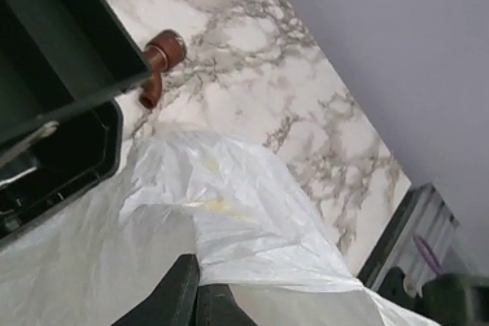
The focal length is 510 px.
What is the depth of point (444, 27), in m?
0.703
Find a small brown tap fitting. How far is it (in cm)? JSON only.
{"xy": [164, 51], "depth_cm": 52.8}
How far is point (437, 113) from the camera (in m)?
0.771
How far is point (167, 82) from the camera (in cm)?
56.1
